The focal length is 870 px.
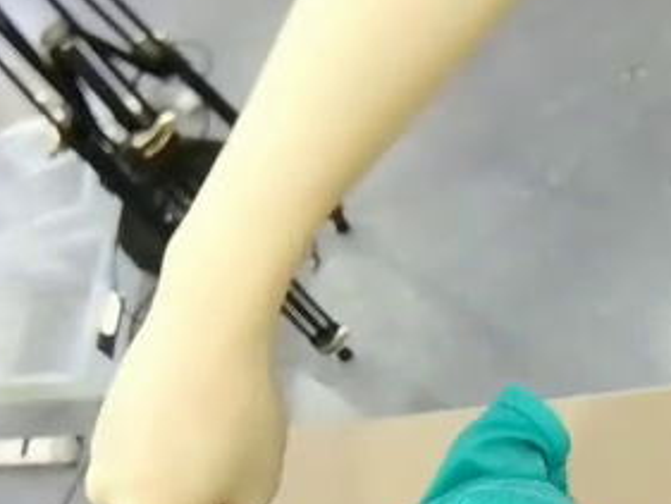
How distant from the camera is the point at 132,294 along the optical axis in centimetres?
200.5

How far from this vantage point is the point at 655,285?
1517 millimetres

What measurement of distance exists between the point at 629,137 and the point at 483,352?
0.538 meters

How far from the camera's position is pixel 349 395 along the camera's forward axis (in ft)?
5.465

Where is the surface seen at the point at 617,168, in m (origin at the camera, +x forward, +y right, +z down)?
(1.664, 0.558, -0.174)

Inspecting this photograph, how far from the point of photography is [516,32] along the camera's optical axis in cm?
193.1

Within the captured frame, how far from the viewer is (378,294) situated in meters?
1.748

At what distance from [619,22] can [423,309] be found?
794mm

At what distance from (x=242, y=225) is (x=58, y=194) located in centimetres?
201.7

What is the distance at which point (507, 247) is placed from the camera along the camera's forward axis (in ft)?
5.514

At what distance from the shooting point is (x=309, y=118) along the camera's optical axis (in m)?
0.316

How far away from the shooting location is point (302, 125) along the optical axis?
0.316 metres

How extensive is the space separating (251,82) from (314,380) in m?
0.857

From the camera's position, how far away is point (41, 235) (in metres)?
2.073

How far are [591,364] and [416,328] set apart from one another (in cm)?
35.2

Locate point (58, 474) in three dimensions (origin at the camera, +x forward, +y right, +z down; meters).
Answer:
(1.849, -0.632, 0.490)

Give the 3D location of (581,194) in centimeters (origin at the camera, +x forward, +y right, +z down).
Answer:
(166.9, 48.4, -11.9)

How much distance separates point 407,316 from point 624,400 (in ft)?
3.687
